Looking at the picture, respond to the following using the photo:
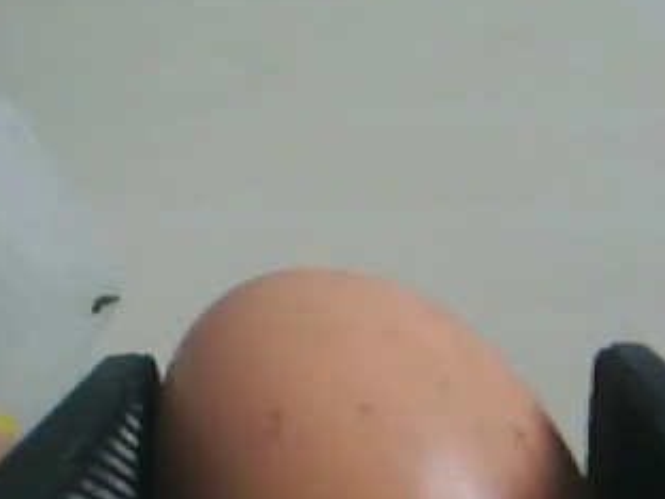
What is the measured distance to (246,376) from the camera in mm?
104

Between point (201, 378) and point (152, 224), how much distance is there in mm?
223

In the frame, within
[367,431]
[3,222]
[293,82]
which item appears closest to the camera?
[367,431]

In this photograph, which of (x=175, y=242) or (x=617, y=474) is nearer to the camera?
(x=617, y=474)

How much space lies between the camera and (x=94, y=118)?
0.369 m

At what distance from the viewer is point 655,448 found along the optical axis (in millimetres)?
97

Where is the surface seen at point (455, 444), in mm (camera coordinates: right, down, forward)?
(11, 18, 98)

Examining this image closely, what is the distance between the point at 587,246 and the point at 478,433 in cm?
19.2

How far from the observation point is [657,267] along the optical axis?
0.273 m

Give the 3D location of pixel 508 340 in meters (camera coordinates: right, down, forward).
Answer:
(0.044, 0.023, 0.268)

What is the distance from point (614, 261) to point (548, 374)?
4.0 cm

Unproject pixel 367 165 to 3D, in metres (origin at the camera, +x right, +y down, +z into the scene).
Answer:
(0.011, -0.026, 0.323)

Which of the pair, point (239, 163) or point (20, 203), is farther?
point (239, 163)

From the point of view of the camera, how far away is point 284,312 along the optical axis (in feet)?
0.358

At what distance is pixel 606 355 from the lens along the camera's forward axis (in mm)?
114

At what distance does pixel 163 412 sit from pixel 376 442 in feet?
0.087

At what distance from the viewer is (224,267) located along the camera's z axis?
30.7 cm

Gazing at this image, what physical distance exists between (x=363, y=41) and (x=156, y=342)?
136mm

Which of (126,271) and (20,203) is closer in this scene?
(20,203)

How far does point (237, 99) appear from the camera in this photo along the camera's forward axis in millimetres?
359

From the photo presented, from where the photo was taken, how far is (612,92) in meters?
0.320

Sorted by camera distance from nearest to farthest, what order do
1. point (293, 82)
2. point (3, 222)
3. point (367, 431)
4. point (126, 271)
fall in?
point (367, 431) → point (3, 222) → point (126, 271) → point (293, 82)
